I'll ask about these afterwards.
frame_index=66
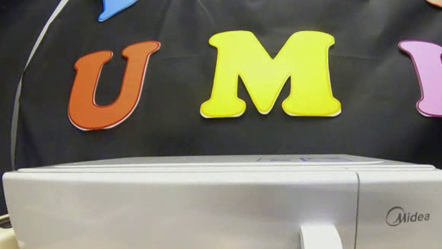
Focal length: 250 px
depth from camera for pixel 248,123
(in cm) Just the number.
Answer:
56.5
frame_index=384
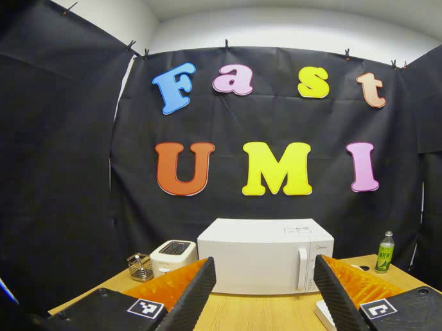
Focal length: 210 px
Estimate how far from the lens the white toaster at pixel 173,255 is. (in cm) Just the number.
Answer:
57.8
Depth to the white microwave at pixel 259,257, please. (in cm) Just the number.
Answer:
50.1
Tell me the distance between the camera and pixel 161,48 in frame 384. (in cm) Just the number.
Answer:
121.0
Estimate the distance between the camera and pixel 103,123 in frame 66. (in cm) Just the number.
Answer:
62.6
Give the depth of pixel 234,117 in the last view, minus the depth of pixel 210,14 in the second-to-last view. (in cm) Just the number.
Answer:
34.8
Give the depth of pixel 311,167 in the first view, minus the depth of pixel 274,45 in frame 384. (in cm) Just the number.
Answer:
-95.9
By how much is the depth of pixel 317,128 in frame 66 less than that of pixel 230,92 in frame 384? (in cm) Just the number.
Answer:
50.1
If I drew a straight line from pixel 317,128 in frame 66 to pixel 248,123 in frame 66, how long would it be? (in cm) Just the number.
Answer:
16.1
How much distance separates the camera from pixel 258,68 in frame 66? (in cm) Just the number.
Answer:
59.2
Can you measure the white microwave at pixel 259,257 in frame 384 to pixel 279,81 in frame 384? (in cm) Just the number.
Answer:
95.9
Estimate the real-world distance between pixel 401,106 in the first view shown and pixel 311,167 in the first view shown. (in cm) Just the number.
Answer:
50.7
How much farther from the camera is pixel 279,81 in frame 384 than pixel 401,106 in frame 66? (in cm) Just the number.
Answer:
52.3
